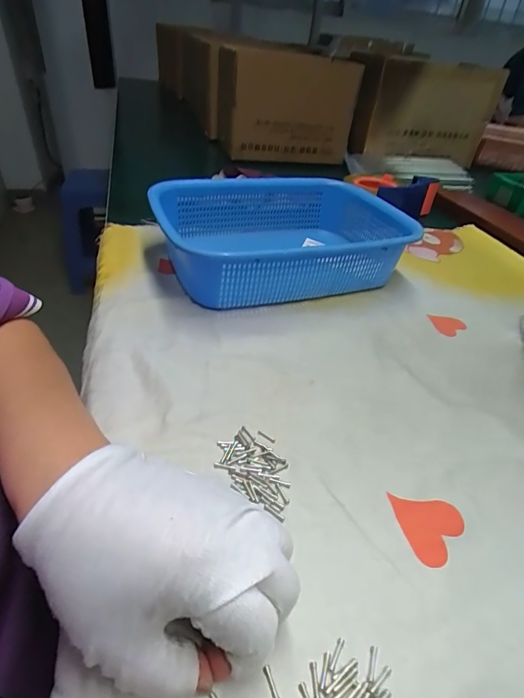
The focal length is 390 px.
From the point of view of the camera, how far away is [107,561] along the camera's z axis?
15.6cm

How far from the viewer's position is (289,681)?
0.180 m

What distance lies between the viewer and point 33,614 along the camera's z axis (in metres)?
0.268

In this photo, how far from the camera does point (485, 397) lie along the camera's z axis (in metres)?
0.343

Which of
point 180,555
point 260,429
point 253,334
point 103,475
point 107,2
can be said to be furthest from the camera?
point 107,2

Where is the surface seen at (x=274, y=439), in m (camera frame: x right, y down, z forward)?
(0.009, 0.065, 0.283)

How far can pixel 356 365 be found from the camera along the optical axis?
0.355 metres

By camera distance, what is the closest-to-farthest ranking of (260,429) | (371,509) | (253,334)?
(371,509) < (260,429) < (253,334)

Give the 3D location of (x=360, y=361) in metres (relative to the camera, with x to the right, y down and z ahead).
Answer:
(0.090, 0.012, 0.359)

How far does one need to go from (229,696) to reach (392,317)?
352 mm

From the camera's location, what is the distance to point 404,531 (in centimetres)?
24.1

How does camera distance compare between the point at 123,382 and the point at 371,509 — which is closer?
the point at 371,509

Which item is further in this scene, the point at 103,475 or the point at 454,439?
the point at 454,439

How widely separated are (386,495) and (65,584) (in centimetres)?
19.0

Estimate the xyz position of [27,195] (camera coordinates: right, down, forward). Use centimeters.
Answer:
(-136.1, -89.0, 227.6)

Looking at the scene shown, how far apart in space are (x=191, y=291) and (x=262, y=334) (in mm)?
98

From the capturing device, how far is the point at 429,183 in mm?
659

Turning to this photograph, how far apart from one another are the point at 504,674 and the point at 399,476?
111mm

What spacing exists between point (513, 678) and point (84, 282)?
178.8 cm

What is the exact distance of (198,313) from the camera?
1.309ft

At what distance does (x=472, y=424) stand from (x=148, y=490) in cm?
26.1

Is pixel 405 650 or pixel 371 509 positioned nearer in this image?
pixel 405 650

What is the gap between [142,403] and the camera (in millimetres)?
297
